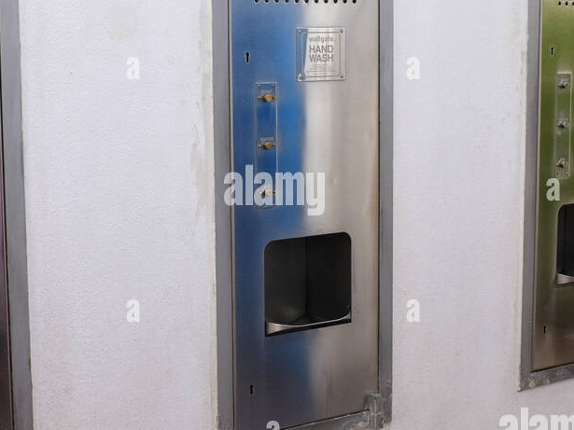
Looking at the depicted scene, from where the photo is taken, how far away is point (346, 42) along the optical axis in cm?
274

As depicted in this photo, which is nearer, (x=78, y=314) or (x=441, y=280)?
(x=78, y=314)

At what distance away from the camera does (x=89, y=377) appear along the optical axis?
2.51 metres

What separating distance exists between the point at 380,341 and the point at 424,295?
186 mm

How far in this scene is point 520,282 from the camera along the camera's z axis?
3184mm

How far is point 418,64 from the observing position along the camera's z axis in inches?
114

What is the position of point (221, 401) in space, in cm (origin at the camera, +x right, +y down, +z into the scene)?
(-15, 44, 269)

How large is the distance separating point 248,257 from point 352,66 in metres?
0.52

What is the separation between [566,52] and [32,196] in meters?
1.55

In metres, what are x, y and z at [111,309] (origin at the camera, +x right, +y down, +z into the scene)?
(-0.39, 0.21, 2.52)

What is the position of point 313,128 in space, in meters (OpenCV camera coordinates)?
(0.06, -0.20, 2.71)

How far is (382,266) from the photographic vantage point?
289cm

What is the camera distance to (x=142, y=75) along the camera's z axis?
2491 millimetres

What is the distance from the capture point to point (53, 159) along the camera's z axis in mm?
2401

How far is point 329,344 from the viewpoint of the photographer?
2.84m

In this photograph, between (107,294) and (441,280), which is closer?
(107,294)

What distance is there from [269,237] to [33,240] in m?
0.57

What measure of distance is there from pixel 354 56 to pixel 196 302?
2.28ft

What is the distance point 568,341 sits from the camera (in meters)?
3.30

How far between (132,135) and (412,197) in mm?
801
